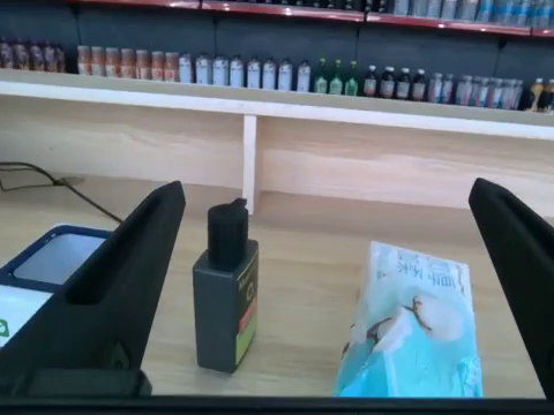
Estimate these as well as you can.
Query: Which one is more distant from the lens: the white barcode scanner at 37,283 or the dark pump bottle at 222,300? Use a full sentence.
Result: Comparing how far the white barcode scanner at 37,283 and the dark pump bottle at 222,300 are from the camera, the farther is the white barcode scanner.
Query: Estimate depth: the spot at pixel 328,217. Roughly is fine. Use a full sentence.
Result: Measured from the camera, the spot at pixel 328,217 is 23 inches away.
Query: Find the distance between the white barcode scanner at 37,283 and the dark pump bottle at 222,300. Roughly is fine. Use a full sentence.
Result: A straight line from the white barcode scanner at 37,283 to the dark pump bottle at 222,300 would be 7 inches long.
